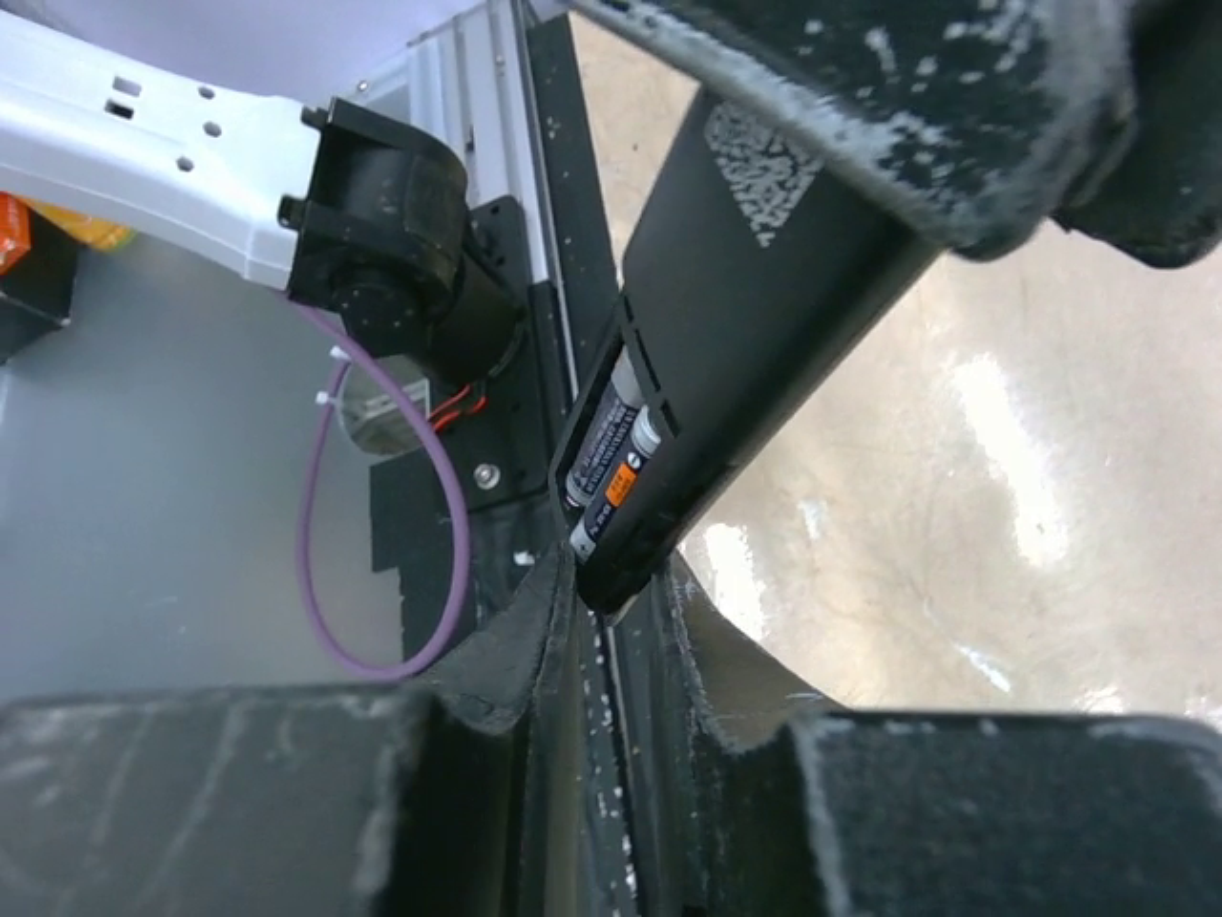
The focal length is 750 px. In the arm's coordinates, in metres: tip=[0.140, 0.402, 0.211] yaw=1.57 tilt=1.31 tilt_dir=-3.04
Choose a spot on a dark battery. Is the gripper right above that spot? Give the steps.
Dark battery: at (642, 444)
Spot straight below the gripper: (618, 560)
Offset right in the image: about 0.020 m
Offset up in the image: about 0.004 m
Image right, in the arm's axes = (cos(yaw), sin(yaw)) = (cos(1.57), sin(1.57)) = (0.001, 1.000)
Image up, in the arm's axes = (-sin(yaw), cos(yaw)) = (-1.000, 0.001)
Move = offset right * image right + offset up * image up = 0.020 * (0.001, 1.000) + 0.004 * (-1.000, 0.001) = (-0.004, 0.020) m
New position = tip + move = (0.140, 0.402) + (-0.004, 0.020) = (0.136, 0.422) m
Length of the move = sqrt((-0.004)^2 + 0.020^2) = 0.02040 m
Lined up (within 0.02 m)? 0.02040 >= 0.02, so no
